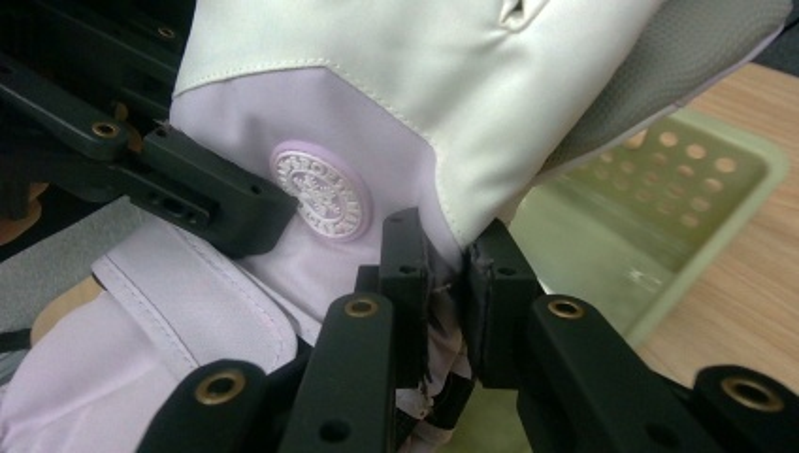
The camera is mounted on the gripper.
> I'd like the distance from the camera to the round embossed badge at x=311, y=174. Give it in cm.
10.2 cm
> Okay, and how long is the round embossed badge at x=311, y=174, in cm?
2.9 cm
